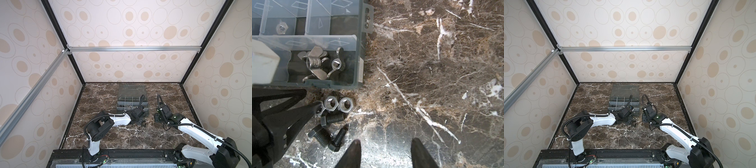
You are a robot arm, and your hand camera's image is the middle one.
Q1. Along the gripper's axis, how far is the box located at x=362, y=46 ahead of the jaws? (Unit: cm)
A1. around 11.9 cm

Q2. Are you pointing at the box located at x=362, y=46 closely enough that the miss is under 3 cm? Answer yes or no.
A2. no

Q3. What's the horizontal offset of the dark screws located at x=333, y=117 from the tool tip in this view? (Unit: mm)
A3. left by 84 mm

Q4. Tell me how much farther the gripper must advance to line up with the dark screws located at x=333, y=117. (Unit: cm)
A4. around 8.4 cm

